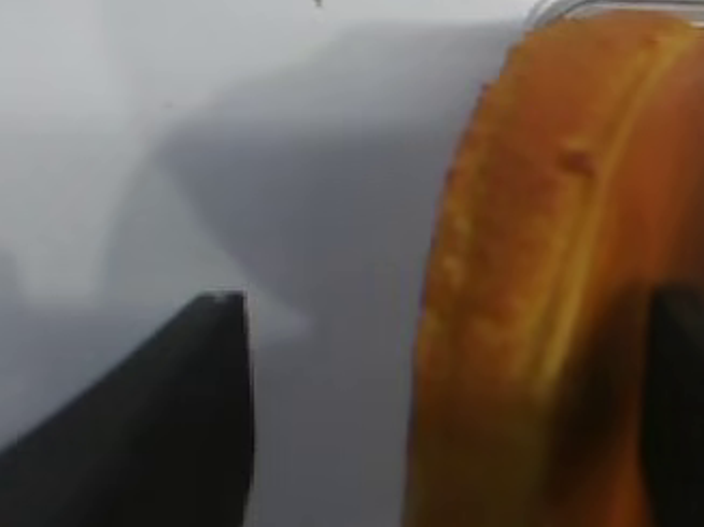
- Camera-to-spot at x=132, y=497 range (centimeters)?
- 8.6 cm
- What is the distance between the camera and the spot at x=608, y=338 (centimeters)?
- 11.1 cm
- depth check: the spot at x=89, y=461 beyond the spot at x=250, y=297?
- No
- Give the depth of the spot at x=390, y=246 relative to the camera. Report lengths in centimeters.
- 19.6 cm
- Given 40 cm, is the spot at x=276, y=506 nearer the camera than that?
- Yes
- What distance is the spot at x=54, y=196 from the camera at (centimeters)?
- 20.0 cm
